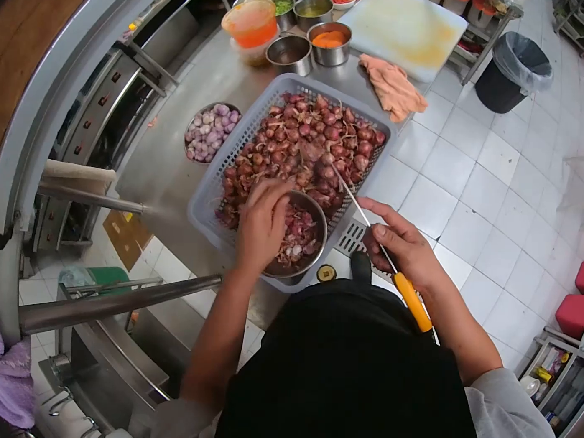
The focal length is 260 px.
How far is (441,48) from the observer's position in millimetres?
536

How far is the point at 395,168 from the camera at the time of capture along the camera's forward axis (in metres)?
1.390

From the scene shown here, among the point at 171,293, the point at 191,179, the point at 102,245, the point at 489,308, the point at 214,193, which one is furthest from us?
the point at 102,245

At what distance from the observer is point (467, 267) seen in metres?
1.199

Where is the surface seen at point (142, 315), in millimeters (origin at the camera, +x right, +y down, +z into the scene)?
(-828, 506, 1145)

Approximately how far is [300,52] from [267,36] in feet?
0.331

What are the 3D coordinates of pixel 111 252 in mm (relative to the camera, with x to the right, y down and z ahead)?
(-1416, 241, 1622)

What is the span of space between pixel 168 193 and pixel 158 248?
1.102 metres

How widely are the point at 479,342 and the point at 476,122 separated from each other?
152.7 centimetres

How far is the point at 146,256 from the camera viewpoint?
157.1 centimetres

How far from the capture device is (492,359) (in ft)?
0.921

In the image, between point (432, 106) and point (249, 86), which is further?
point (432, 106)

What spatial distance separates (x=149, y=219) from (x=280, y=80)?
0.544 m

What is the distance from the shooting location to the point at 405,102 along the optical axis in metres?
0.550

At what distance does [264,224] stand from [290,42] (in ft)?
1.673

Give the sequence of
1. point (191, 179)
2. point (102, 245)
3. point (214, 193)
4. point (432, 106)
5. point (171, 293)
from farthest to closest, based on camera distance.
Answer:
point (102, 245) > point (432, 106) > point (191, 179) > point (214, 193) > point (171, 293)

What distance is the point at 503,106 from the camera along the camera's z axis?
1.102 meters

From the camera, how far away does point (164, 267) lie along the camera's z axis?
1.569m

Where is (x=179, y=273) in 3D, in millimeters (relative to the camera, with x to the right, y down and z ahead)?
(-774, 362, 1599)

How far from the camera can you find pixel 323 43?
0.574m

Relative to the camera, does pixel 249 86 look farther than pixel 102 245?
No

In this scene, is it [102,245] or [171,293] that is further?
[102,245]

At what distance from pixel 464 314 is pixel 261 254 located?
33.5cm
